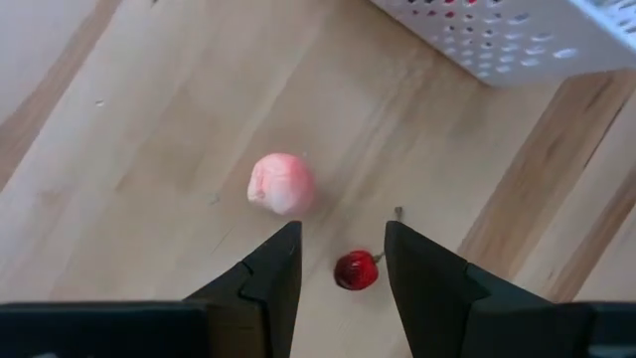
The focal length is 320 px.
Once the picture is given a quarter turn to the left, is the tupperware at <517, 40> positioned higher or lower than the small dark-red cherry at <355, 268>? Answer: higher
After releasing the tupperware at <517, 40>, which way in the camera image should the wrist move to get to the small dark-red cherry at <355, 268>, left or right? Answer: left
If fog creeps into the image from the top edge, which of the small dark-red cherry at <355, 268> or the tupperware at <517, 40> is swallowed first? Answer: the tupperware
Treating the picture as a map oriented with south at the top, which is further south: the tupperware at <517, 40> or the small dark-red cherry at <355, 268>? Answer: the tupperware
